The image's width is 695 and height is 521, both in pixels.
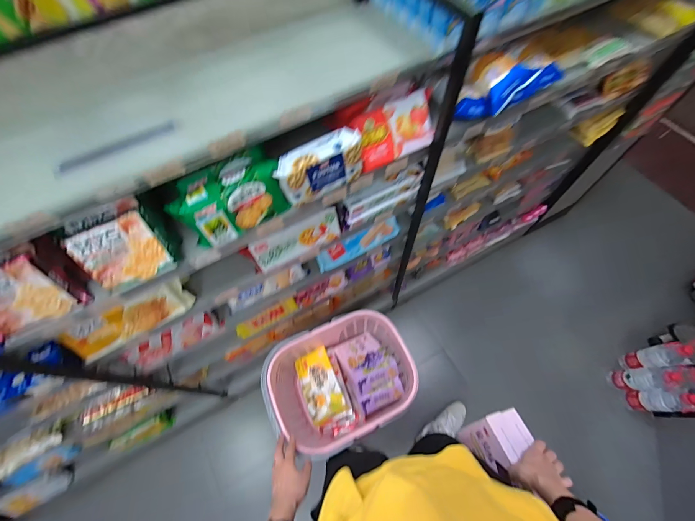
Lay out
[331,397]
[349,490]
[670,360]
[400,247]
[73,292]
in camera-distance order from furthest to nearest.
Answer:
[670,360], [400,247], [331,397], [73,292], [349,490]

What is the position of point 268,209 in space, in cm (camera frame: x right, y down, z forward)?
(-15.4, -9.9, 59.9)

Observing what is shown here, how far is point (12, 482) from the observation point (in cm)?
100.5

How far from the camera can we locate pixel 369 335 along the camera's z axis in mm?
1061

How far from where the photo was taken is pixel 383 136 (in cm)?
62.9

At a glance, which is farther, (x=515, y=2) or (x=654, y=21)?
(x=654, y=21)

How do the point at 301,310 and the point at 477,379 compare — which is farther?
the point at 477,379

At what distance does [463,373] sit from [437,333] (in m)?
0.229

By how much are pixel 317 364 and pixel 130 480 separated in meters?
1.127

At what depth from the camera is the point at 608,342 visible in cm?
158.1

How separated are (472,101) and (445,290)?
1135 mm

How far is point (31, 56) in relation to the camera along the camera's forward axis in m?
0.513

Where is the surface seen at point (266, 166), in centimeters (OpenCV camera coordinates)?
(-14.5, -16.7, 54.8)

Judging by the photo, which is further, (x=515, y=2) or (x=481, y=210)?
(x=481, y=210)

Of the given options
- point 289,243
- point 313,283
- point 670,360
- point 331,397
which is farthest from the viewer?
point 670,360

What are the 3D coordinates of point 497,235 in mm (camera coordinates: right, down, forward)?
(806, -133, 1652)

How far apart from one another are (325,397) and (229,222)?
1.953 feet

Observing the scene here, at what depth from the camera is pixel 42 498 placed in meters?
1.149

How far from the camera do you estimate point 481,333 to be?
161.6cm

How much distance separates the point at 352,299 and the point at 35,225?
1.022m

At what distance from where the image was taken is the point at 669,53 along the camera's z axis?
88.5cm

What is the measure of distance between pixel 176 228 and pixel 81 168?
169 mm

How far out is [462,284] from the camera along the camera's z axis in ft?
5.485
